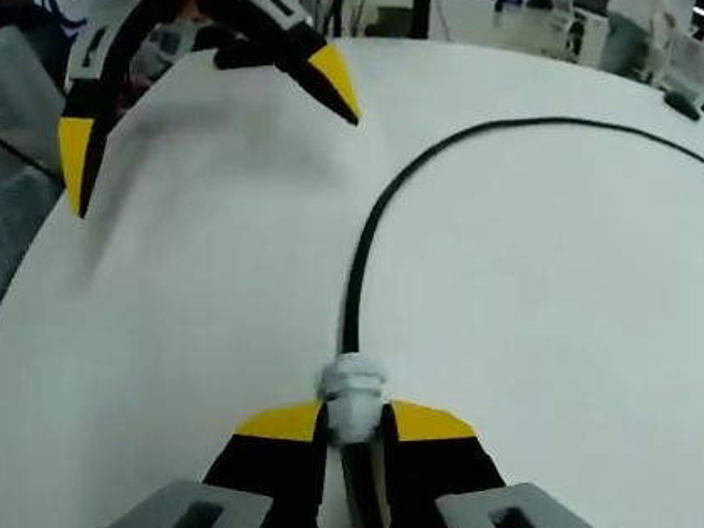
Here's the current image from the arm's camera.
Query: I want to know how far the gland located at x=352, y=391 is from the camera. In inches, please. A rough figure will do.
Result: 5in
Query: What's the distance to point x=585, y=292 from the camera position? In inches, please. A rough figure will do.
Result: 6in
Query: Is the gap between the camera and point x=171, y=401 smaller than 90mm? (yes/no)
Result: no
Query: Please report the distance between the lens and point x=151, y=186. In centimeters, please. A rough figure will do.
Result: 21cm
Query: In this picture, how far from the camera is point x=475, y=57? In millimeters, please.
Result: 435mm
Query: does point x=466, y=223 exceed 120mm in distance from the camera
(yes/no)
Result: yes
